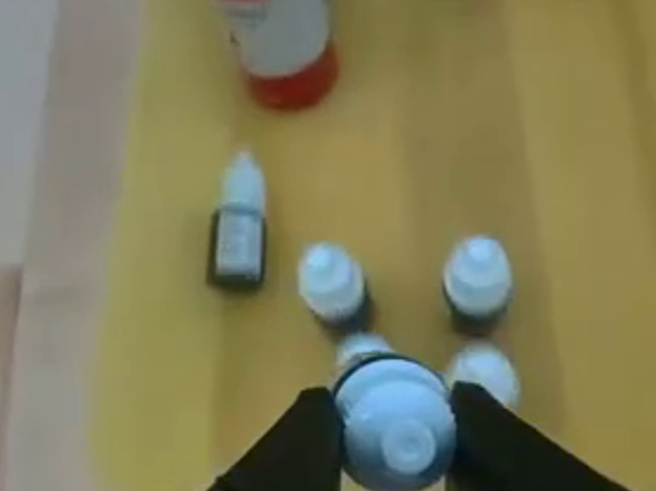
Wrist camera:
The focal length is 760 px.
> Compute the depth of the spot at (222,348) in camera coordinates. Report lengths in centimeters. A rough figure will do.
Its depth is about 25 cm.
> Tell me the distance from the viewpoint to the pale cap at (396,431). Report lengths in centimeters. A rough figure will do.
9 cm or so.
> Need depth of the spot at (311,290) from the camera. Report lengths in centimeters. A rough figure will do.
The camera is 21 cm from the spot at (311,290).
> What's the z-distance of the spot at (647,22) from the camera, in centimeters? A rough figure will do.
Estimated at 28 cm.
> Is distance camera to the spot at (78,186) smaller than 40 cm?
yes
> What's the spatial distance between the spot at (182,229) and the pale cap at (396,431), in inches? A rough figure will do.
Estimated: 7 in.
